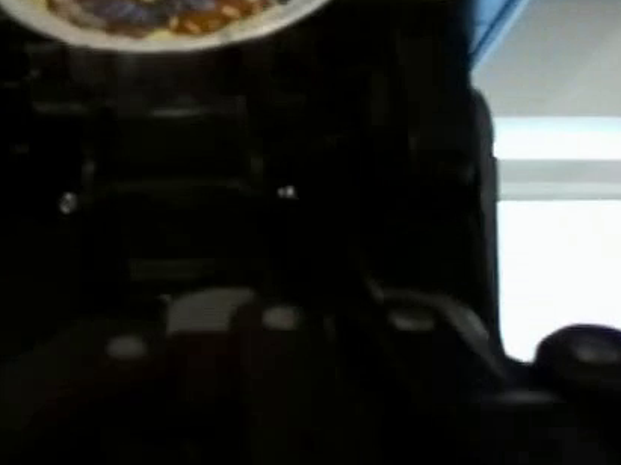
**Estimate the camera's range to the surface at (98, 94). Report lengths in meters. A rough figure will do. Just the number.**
0.20

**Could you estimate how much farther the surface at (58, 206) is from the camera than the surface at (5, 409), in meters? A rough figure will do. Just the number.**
0.11

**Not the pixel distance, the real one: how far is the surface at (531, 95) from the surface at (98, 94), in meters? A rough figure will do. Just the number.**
0.77

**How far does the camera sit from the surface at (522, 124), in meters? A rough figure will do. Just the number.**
0.93

